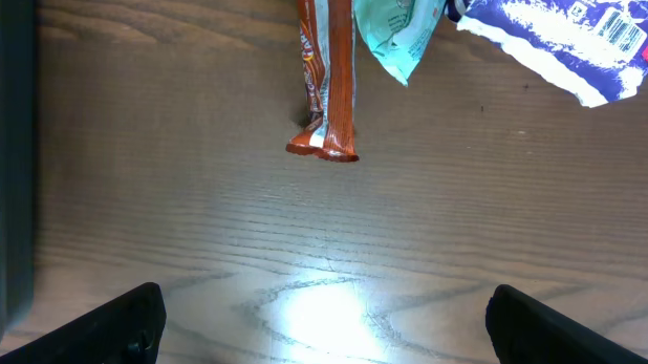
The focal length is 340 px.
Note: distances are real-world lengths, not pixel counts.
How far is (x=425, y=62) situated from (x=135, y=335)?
0.836ft

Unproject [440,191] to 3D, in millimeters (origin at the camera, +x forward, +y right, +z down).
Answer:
(278, 95, 8)

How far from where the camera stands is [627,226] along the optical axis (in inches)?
11.21

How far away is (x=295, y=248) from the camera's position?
0.283 metres

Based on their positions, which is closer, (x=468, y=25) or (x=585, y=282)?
(x=468, y=25)

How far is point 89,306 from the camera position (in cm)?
28.8

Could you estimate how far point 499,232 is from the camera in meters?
0.284

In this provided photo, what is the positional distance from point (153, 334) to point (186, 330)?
0.227 metres

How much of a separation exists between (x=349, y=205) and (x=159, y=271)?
16.8 centimetres

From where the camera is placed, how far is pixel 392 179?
0.276 meters

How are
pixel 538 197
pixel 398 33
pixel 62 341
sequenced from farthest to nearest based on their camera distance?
pixel 538 197 > pixel 398 33 > pixel 62 341

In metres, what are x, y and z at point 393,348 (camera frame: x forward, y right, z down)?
(0.297, 0.061, 0.146)

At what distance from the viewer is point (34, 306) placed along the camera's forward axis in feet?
0.941

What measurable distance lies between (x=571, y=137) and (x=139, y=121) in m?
0.346

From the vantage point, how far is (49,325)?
0.290m

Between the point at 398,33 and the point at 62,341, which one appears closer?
the point at 62,341

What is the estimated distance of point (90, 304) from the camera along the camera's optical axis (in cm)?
28.8

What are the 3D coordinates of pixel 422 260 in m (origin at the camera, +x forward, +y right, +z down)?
(0.286, 0.082, 0.066)

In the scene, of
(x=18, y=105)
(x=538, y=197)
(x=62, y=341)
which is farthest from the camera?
(x=538, y=197)

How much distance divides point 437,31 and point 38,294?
1.285 ft

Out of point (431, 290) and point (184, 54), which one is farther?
point (431, 290)

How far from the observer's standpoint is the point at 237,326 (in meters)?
0.292

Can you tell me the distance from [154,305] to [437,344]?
0.272 meters
